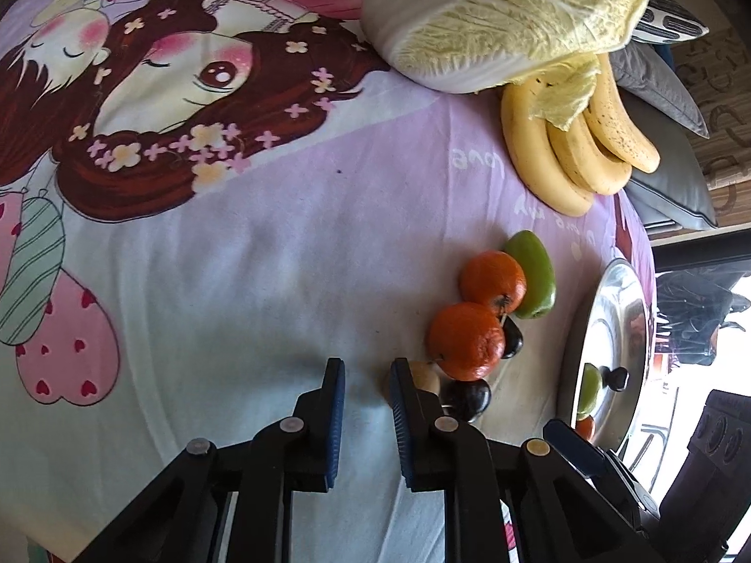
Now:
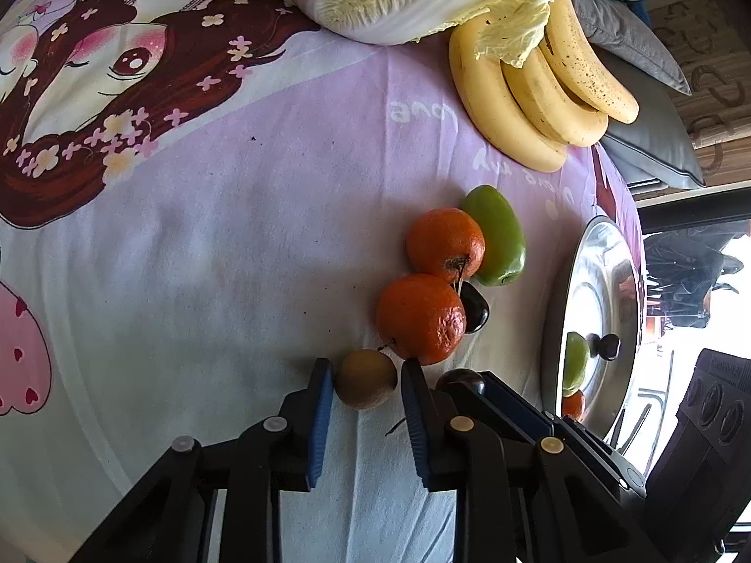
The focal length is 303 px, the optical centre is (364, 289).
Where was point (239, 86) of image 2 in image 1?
[324, 119]
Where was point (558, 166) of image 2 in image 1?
[585, 211]
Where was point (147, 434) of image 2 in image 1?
[217, 433]
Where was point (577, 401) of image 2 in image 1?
[588, 425]
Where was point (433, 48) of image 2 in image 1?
[486, 98]
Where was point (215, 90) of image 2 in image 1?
[303, 119]
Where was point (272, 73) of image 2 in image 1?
[353, 110]
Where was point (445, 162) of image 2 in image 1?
[493, 206]
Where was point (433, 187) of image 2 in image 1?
[483, 229]
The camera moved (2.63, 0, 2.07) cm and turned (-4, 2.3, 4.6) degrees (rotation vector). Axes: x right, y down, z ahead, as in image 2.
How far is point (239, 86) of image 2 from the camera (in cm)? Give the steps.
Same point in image 1: (324, 119)
Lens distortion: too large to triangulate
Estimated depth ≈ 11.2 cm
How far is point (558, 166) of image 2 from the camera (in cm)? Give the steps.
Same point in image 1: (585, 211)
Lens distortion: too large to triangulate
Estimated depth ≈ 21.5 cm
